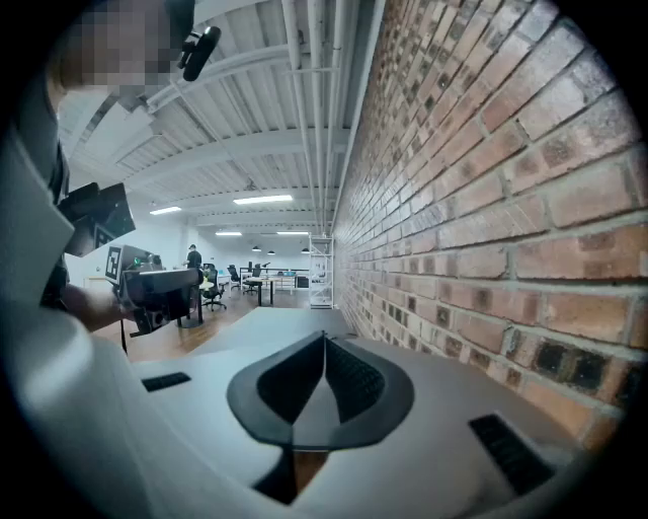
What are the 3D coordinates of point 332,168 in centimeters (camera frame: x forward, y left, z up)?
(253.6, -13.4, 152.1)

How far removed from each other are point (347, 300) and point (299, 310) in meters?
0.594

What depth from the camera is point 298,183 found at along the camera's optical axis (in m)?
3.258

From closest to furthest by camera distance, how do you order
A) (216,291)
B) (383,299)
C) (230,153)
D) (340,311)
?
(383,299)
(340,311)
(230,153)
(216,291)

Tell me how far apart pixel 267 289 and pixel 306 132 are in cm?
546.1

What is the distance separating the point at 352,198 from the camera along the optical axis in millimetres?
1488

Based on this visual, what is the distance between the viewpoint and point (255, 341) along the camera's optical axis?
705 millimetres

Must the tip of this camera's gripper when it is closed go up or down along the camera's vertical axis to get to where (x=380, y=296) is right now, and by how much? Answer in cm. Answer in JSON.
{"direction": "down", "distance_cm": 16.1}

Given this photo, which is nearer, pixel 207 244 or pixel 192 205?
pixel 192 205

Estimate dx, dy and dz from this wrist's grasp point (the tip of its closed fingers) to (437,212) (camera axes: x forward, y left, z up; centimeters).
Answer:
(21.7, -28.9, 15.6)

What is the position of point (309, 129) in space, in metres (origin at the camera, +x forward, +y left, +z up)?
(1.685, 0.210, 1.643)

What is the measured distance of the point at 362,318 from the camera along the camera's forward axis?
3.283ft

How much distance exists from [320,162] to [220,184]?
2.714 metres

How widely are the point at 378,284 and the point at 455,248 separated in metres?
0.506

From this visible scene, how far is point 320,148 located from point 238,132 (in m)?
1.304

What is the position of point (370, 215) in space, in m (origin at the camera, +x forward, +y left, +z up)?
(0.912, -0.279, 0.236)

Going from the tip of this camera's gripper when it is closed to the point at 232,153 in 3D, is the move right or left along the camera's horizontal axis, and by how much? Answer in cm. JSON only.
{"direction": "left", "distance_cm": 128.4}

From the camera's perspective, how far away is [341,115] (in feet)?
4.796

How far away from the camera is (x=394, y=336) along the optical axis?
0.528 meters

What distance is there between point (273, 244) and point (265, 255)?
1.618ft

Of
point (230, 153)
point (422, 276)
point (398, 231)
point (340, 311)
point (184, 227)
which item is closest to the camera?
point (422, 276)

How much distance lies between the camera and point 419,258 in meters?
0.408

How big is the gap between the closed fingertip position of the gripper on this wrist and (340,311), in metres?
1.361

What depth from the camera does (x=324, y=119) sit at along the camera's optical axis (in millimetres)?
1450

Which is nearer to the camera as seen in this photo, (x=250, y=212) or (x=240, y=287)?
(x=250, y=212)

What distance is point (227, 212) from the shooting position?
4.561 meters

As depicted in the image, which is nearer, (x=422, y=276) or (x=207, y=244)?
(x=422, y=276)
